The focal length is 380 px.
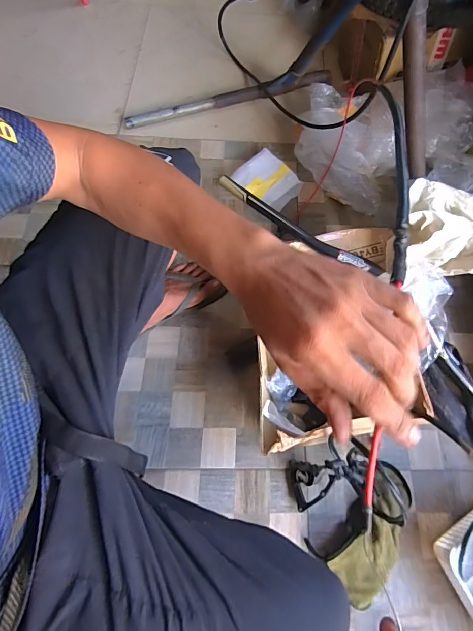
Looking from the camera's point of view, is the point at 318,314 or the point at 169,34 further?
the point at 169,34

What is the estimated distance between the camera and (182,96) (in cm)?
108.6

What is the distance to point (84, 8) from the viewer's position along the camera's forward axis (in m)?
1.122

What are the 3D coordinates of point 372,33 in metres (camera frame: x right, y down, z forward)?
(0.363, -0.756, 0.854)

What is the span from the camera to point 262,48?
1.112m

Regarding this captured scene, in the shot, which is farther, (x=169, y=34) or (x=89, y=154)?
(x=169, y=34)

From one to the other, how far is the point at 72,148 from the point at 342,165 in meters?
0.749

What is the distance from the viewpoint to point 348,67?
1.026 m

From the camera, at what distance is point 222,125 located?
1.021m

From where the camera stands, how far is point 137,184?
12.96 inches

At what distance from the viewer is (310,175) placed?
0.942m

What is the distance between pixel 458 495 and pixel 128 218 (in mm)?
787

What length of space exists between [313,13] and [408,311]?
4.297 feet

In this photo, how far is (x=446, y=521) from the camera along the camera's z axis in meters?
0.761

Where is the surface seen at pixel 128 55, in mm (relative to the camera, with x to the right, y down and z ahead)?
(-337, -819, 1073)

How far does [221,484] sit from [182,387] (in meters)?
0.191

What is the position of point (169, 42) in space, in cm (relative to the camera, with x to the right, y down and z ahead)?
(-22.5, -91.9, 112.7)

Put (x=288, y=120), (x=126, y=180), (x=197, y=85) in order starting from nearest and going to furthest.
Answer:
(x=126, y=180) → (x=288, y=120) → (x=197, y=85)

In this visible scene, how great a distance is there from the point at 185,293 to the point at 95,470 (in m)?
0.417

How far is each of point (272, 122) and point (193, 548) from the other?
96.2 cm

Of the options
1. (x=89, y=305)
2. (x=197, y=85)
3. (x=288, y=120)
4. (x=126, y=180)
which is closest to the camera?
(x=126, y=180)

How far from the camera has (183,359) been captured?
2.809 feet

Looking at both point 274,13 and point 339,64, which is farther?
point 274,13
